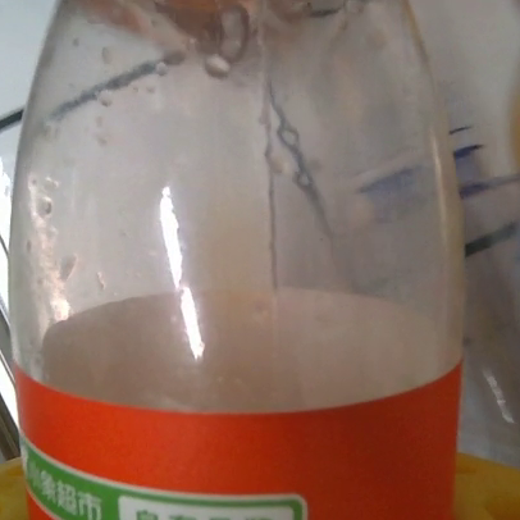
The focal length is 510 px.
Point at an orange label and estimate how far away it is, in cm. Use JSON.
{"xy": [149, 497], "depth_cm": 4.8}
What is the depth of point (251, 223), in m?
0.052
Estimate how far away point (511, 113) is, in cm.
16.2
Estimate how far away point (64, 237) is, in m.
0.058
